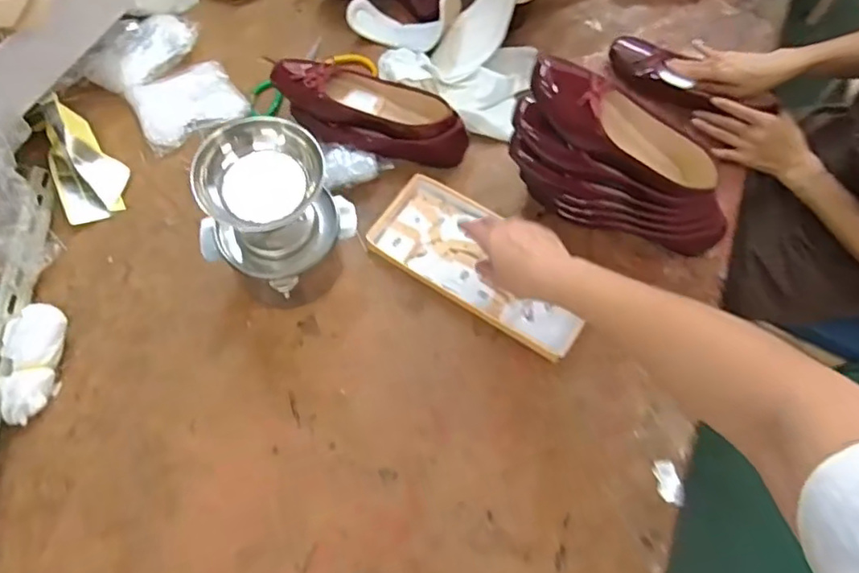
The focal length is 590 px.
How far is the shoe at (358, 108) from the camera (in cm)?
82.9
